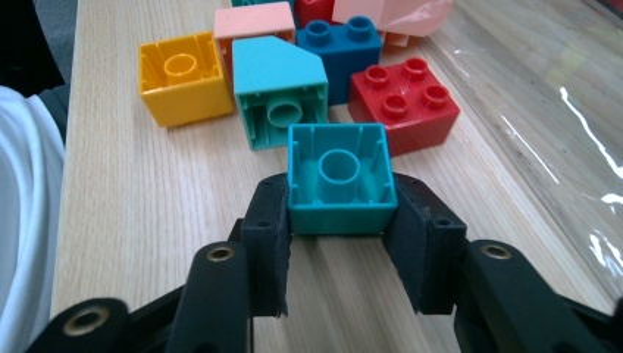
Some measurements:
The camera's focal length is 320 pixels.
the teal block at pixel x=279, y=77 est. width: 1.2 in
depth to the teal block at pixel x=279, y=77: 4.3 in
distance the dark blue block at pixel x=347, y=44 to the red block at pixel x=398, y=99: 1.2 in
